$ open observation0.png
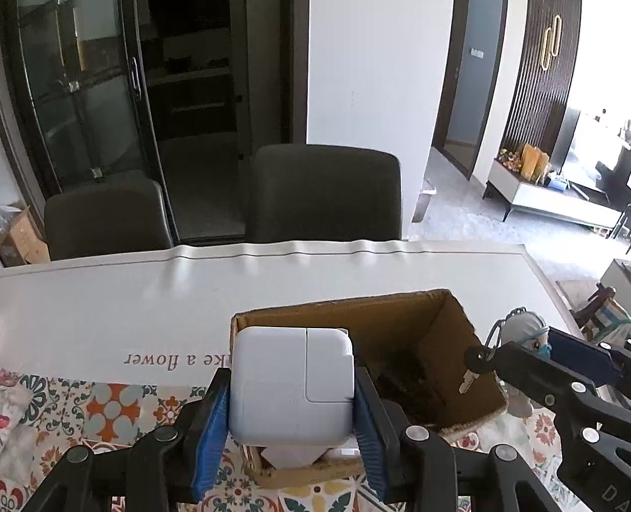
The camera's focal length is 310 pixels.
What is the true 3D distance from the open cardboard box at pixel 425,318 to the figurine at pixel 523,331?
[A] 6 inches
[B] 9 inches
[B] 9 inches
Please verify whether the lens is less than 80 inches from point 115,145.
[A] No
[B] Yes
[B] Yes
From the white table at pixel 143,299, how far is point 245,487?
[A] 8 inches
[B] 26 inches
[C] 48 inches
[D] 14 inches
[D] 14 inches
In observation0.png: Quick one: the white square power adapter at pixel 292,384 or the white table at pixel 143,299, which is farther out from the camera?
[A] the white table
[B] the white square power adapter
[A] the white table
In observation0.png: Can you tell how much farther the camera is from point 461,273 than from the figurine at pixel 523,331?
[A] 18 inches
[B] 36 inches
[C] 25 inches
[A] 18 inches
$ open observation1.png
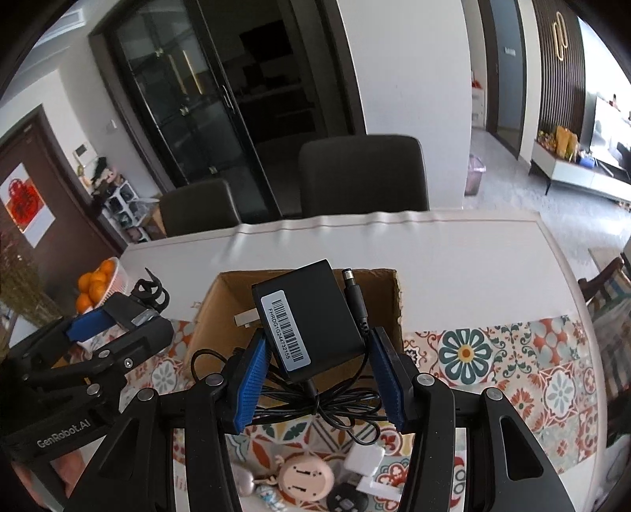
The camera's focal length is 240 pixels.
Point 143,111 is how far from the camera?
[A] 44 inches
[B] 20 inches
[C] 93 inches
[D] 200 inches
[A] 44 inches
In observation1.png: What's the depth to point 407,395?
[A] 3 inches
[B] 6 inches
[A] 3 inches
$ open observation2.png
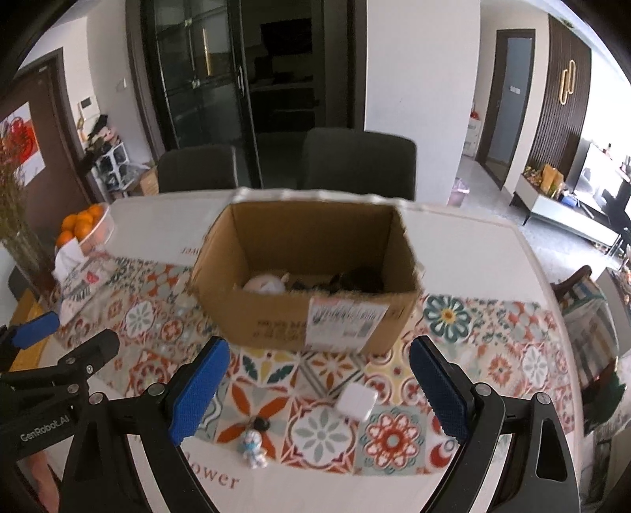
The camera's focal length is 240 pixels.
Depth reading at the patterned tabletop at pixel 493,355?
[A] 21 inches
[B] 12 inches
[B] 12 inches
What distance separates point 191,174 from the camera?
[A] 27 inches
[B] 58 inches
[A] 27 inches
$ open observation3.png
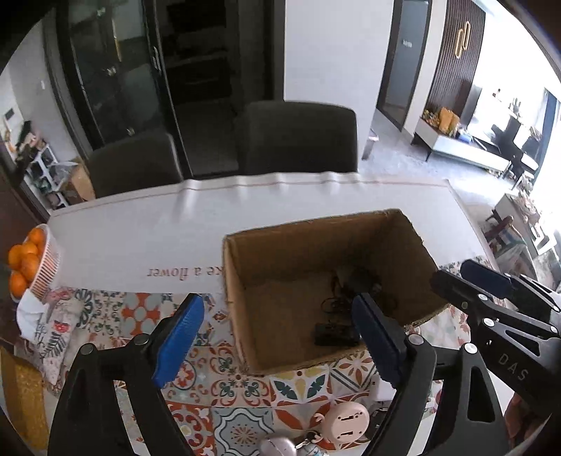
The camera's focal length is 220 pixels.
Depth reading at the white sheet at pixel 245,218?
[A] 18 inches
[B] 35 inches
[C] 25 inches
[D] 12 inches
[A] 18 inches
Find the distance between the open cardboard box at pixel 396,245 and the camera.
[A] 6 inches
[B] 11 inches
[B] 11 inches
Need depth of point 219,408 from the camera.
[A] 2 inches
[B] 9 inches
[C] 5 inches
[B] 9 inches
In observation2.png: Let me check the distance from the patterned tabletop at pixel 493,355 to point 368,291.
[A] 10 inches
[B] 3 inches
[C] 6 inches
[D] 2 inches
[A] 10 inches
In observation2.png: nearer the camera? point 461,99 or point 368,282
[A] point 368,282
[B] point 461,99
[A] point 368,282
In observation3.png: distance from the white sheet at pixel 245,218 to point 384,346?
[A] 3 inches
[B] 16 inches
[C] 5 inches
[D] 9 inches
[B] 16 inches
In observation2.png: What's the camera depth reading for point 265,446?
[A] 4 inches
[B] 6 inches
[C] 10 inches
[C] 10 inches
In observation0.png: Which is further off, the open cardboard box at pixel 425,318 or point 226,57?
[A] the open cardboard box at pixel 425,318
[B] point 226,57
[B] point 226,57
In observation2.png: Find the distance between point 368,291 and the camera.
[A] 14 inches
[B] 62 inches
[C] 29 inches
[A] 14 inches
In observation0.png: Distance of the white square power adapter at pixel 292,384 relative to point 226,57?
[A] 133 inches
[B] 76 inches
[A] 133 inches
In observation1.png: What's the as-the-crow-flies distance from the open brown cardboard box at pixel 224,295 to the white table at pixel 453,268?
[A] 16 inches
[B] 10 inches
[A] 16 inches
